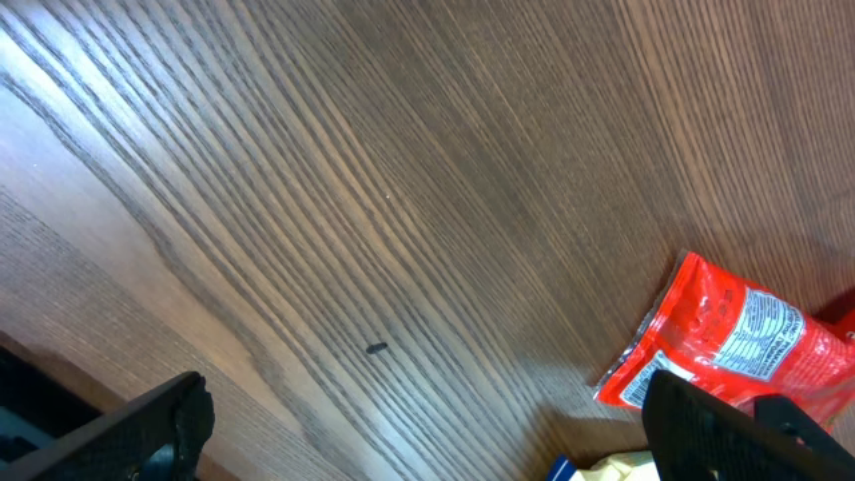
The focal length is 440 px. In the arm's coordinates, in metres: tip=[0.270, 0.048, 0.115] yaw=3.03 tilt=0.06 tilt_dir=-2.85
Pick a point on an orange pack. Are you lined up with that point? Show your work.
Orange pack: pixel (723, 334)
Going straight down, the gripper lands at: (413, 200)
Gap right in the image ≈ 0.172 m
Gap up in the image ≈ -0.074 m
Image right, in the arm's axes = (cos(yaw), sin(yaw)) = (cos(3.03), sin(3.03)) = (-0.994, 0.111)
Image up, in the arm's axes = (-sin(yaw), cos(yaw)) = (-0.111, -0.994)
Move = gap right × image right + gap up × image up = 0.172 × (-0.994, 0.111) + (-0.074) × (-0.111, -0.994) = (-0.163, 0.093) m
New position = tip + move = (0.270, 0.048) + (-0.163, 0.093) = (0.107, 0.141) m
Distance to move = √((-0.163)² + 0.093²) = 0.188 m
Lined up (within 0.02 m)? 0.188 ≥ 0.02, so no
